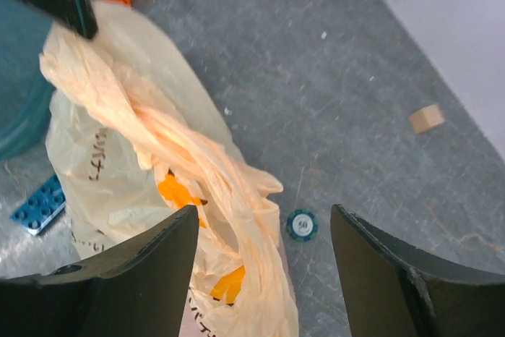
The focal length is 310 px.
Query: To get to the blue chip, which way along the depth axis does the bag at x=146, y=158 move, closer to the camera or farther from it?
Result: farther
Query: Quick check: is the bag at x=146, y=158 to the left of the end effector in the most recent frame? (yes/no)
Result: yes
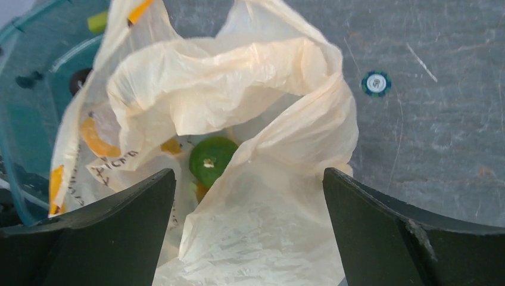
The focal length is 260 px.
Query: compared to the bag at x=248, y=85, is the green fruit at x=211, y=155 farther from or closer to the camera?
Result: farther
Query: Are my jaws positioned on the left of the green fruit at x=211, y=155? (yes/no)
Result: no
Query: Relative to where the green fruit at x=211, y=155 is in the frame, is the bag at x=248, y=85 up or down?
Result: up
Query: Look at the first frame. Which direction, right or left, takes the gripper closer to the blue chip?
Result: right
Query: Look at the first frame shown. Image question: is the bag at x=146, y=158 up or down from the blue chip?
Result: up
